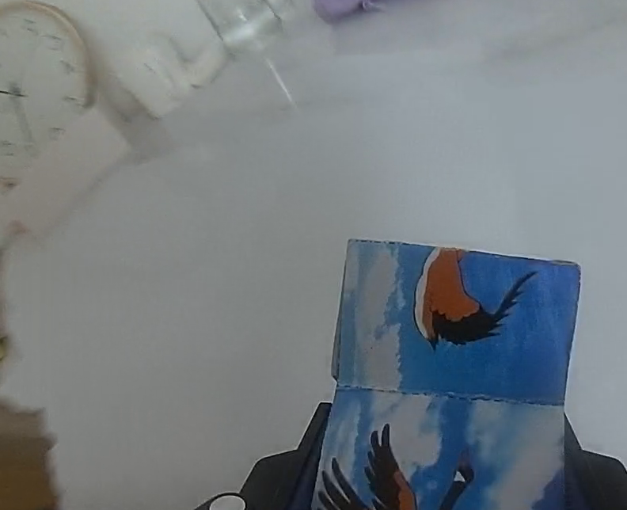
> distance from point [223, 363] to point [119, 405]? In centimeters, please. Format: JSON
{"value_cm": 10.9}
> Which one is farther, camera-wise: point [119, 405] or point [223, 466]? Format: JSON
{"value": "point [119, 405]"}
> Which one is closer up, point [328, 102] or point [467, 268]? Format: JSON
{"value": "point [467, 268]"}
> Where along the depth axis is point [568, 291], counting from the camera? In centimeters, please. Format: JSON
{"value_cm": 8.4}
